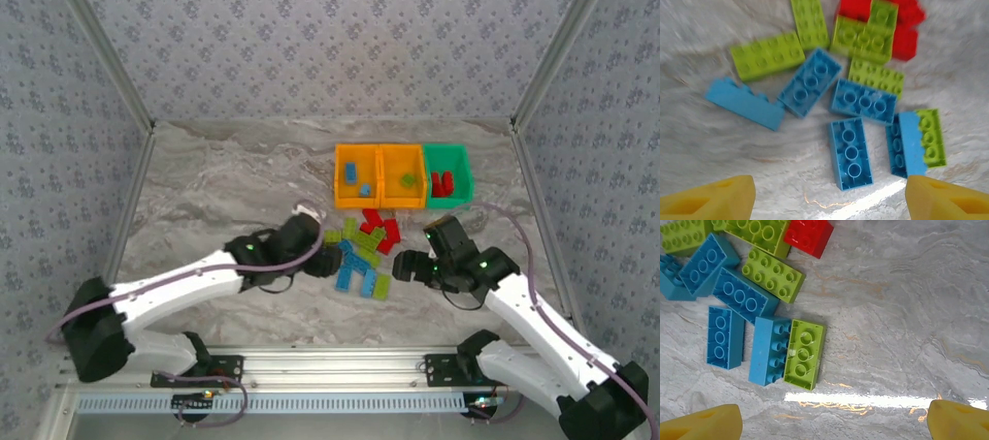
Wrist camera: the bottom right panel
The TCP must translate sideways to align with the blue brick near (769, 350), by 2.2 inches left.
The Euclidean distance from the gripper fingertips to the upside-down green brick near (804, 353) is 4.8 inches.
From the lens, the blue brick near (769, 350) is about 7.8 inches away.
